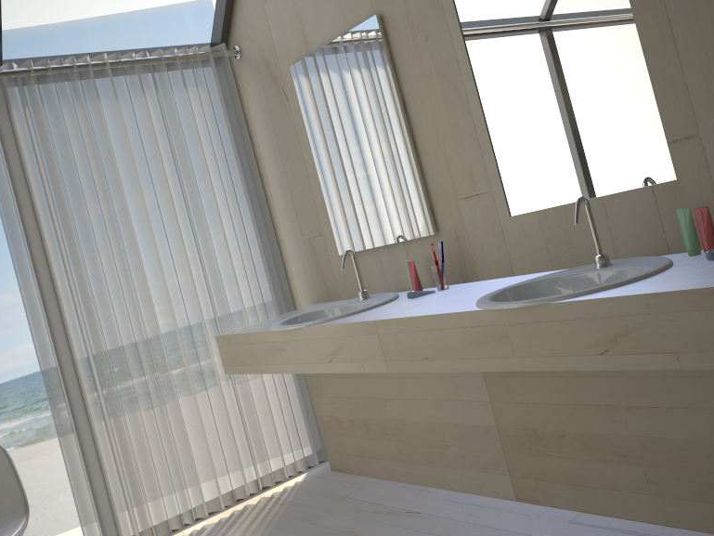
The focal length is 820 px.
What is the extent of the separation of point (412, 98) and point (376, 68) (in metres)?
0.21

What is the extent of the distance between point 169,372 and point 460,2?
6.48ft

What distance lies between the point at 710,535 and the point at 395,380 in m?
1.35

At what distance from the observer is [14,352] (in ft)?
41.9

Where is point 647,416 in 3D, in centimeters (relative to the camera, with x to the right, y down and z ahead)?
(84, 43, 241)

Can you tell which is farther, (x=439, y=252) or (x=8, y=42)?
(x=8, y=42)

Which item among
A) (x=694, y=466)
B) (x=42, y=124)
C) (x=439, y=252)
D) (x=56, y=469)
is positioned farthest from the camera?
(x=56, y=469)

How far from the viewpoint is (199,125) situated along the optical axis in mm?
3841

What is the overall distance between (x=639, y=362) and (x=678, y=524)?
0.79 meters

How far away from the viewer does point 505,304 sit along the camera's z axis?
7.13 feet

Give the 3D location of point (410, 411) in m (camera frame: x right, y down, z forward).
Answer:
(0.22, 0.57, 3.33)

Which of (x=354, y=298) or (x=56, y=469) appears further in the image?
(x=56, y=469)

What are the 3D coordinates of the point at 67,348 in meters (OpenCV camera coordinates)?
(-1.18, 0.33, 3.37)

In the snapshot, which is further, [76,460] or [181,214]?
[181,214]

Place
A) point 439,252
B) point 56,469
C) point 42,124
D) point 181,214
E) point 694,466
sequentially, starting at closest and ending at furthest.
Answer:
point 694,466, point 439,252, point 42,124, point 181,214, point 56,469

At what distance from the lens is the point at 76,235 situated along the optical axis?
11.2 feet

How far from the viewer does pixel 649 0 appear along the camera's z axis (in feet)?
7.29

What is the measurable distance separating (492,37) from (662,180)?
0.76m

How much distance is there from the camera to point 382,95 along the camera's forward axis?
10.4 feet

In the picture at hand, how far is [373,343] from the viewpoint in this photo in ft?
8.93

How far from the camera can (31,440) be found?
1280 centimetres

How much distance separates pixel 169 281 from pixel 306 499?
112 cm

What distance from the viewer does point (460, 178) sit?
2.97 m
